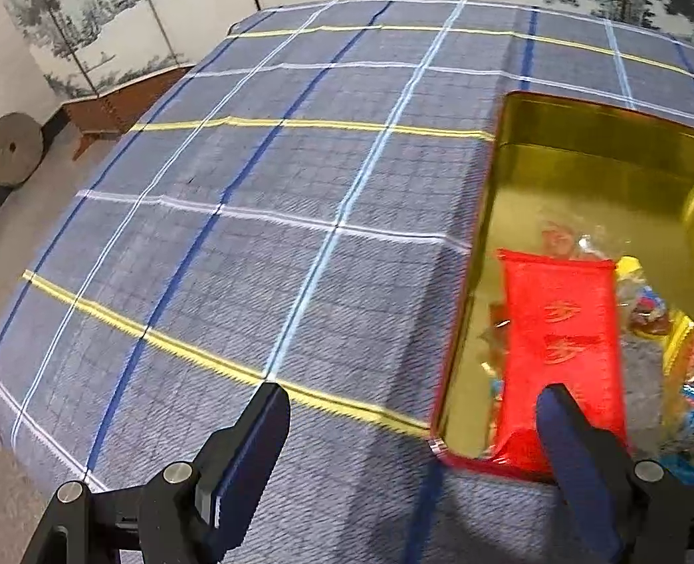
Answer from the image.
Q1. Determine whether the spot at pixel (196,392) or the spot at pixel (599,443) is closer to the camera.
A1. Should be the spot at pixel (599,443).

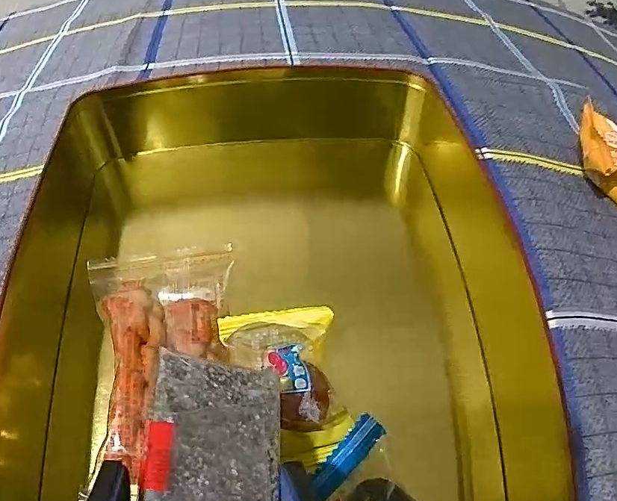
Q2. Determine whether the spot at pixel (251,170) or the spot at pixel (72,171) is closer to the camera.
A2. Should be the spot at pixel (72,171).

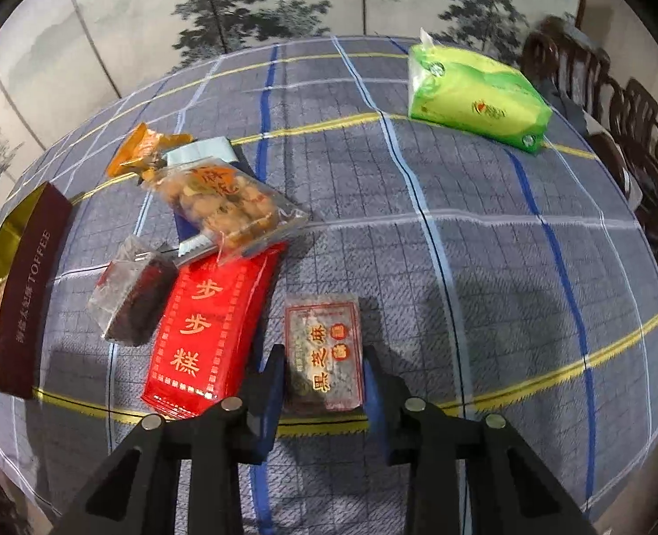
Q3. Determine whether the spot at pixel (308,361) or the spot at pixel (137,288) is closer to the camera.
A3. Should be the spot at pixel (308,361).

